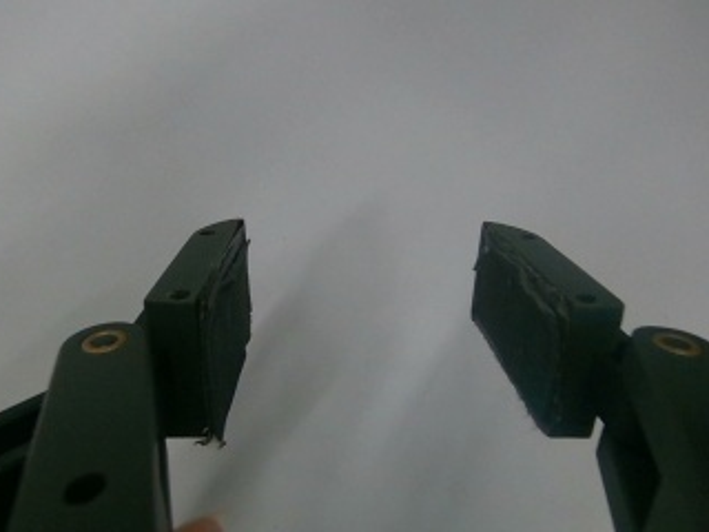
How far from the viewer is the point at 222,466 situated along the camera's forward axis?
0.413 feet

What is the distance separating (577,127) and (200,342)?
0.16 m

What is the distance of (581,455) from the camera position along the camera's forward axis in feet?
0.47

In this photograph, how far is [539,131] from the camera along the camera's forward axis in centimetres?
17.4

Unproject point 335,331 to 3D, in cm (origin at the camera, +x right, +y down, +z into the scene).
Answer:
(-0.6, 1.9, 14.1)

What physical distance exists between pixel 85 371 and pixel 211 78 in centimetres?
12.0

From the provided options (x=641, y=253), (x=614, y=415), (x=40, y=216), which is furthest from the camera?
(x=641, y=253)

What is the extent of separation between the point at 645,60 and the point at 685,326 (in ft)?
0.34

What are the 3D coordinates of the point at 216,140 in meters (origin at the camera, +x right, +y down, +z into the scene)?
(-0.044, -0.040, 0.151)

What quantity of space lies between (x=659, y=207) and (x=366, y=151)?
0.346ft

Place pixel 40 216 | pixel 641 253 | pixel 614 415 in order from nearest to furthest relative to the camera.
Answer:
pixel 614 415 → pixel 40 216 → pixel 641 253

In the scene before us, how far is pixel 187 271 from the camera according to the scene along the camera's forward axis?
0.08m

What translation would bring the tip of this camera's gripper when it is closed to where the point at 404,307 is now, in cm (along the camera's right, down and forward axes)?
(1.5, 1.7, 3.9)

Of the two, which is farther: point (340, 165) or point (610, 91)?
point (610, 91)

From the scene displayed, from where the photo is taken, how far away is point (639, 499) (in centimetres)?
6.4

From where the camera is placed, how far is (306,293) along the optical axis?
5.63 inches

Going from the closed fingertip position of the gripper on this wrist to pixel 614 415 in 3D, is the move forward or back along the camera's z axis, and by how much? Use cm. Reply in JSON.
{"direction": "back", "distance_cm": 3.4}

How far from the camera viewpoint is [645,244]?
0.551ft

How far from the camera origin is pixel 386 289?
148 mm

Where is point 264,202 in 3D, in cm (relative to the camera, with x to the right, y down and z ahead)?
(-2.8, -2.0, 14.9)

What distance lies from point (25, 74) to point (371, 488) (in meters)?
0.16

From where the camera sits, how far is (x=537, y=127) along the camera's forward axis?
0.570 ft

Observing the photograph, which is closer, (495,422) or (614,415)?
(614,415)

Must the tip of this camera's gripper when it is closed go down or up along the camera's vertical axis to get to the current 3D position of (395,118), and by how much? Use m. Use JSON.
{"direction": "up", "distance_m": 0.046}

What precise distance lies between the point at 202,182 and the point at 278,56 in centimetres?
5.3

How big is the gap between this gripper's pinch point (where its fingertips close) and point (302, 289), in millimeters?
40

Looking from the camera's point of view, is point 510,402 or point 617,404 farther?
point 510,402
